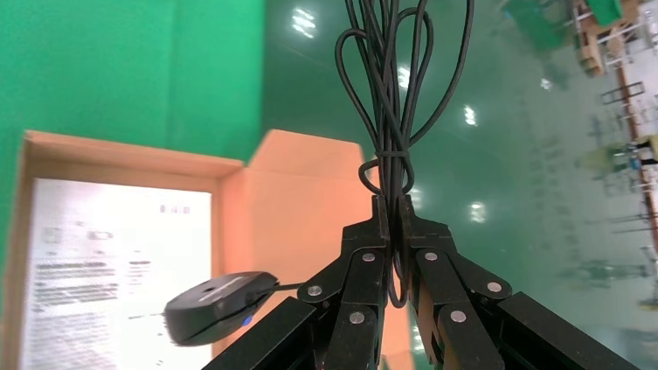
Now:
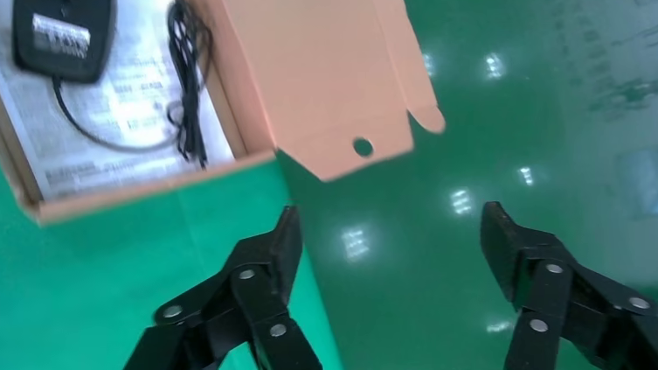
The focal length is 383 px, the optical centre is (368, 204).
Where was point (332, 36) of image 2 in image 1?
hidden
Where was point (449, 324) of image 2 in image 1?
out of view
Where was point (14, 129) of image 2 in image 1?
[13, 364]
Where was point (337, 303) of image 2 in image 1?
out of view
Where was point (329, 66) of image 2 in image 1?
hidden
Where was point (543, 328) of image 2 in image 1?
on the gripper
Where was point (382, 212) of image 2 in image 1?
out of view
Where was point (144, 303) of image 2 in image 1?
out of view
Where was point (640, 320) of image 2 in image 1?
on the gripper
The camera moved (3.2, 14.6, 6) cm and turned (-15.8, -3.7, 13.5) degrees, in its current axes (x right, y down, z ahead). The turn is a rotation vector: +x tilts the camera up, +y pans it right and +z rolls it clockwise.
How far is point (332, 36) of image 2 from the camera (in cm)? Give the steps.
In image 1: hidden, so can't triangulate
Depth ≈ 38.3 cm
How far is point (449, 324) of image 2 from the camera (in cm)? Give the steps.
In image 1: out of view, so can't triangulate
Depth ≈ 56.0 cm
